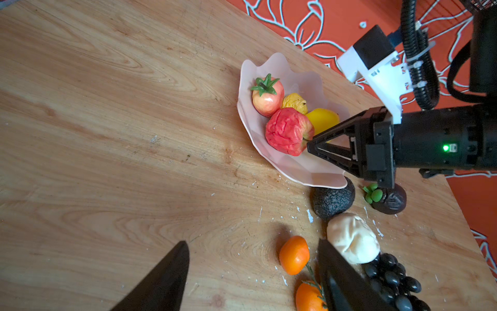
(1) Check: the fruit bowl at pixel (x=306, y=169) lies to the left of the end effector?
a: No b: Yes
Solution: a
(2) How far should the end effector advance along its axis to be level with the fruit bowl at pixel (x=306, y=169)?
a: 11.5 cm b: 19.4 cm
Solution: b
